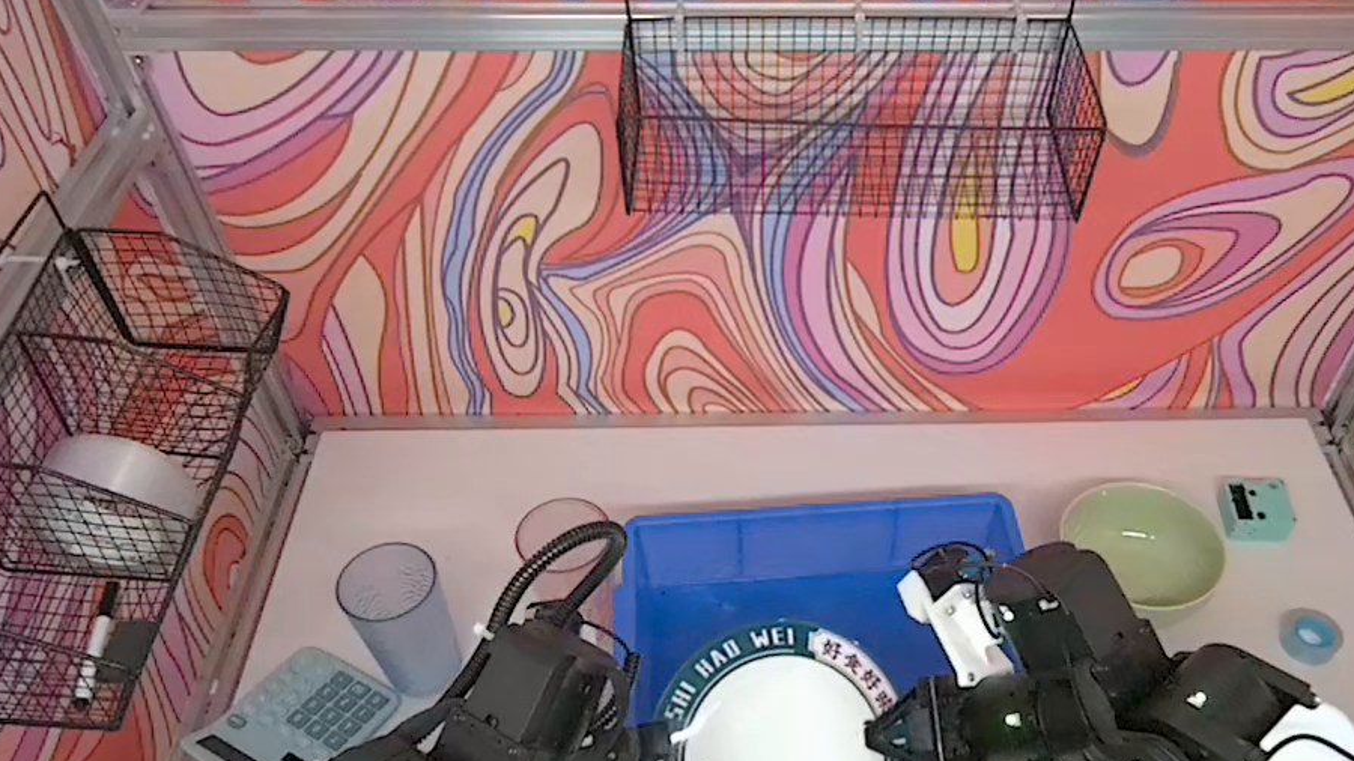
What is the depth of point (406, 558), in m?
0.939
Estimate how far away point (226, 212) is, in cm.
106.5
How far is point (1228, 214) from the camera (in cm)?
110.0
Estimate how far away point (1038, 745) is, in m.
0.646
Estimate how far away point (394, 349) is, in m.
1.206
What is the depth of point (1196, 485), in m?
1.178
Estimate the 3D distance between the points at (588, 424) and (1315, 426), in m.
0.843
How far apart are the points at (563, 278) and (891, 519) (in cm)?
42.6
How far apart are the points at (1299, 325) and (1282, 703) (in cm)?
79.8
